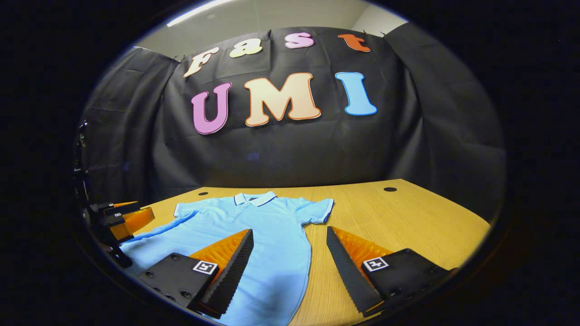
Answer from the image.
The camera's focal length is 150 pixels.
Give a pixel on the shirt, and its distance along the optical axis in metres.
(267,226), 0.323 metres
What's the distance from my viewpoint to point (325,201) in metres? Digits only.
0.416
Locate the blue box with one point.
Not in the image.
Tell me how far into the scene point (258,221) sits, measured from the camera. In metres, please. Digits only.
0.346
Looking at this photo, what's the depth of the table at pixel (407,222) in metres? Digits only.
0.240
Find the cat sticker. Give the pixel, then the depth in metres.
Not found.
